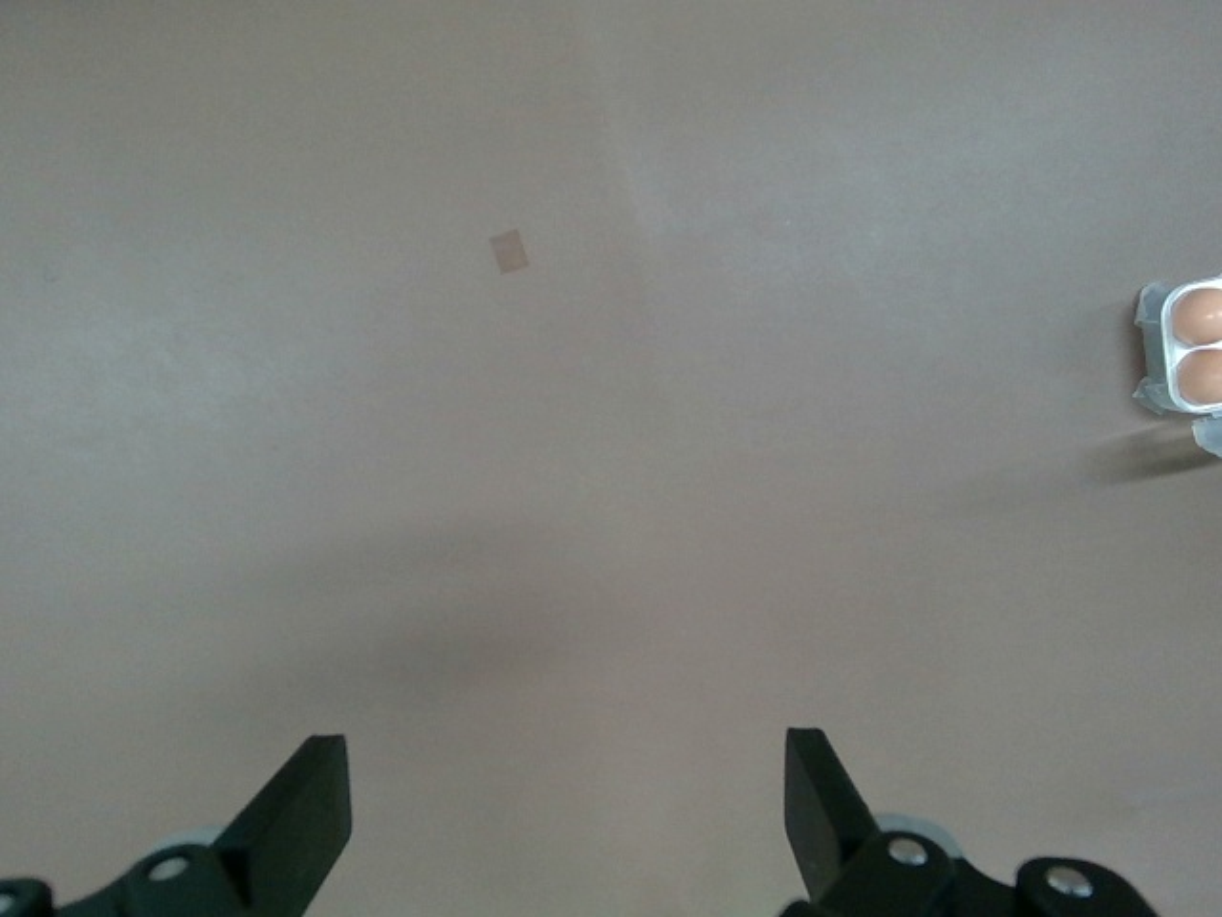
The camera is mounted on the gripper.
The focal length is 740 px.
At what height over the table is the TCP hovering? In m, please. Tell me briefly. The drop is 0.445 metres.
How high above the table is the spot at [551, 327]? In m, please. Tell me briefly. It's 0.000 metres up.
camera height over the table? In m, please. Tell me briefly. The camera is at 0.598 metres.
